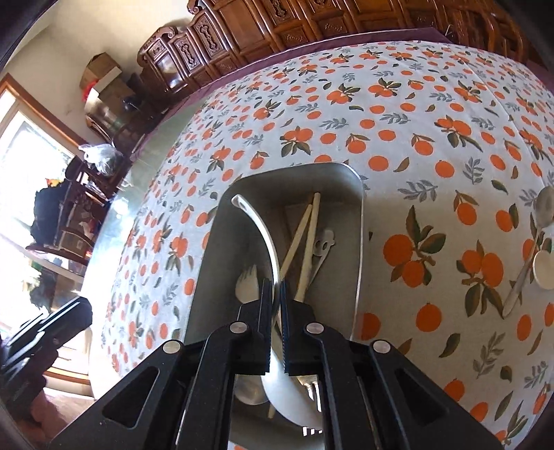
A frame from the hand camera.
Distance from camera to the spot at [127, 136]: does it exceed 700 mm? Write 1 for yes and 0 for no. 1
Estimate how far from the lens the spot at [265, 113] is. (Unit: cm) 32.8 cm
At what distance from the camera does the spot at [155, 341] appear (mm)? 229 mm
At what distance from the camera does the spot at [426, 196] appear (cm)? 15.1 cm
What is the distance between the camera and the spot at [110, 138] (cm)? 123.2 cm
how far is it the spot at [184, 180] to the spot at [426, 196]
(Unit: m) 0.369 m
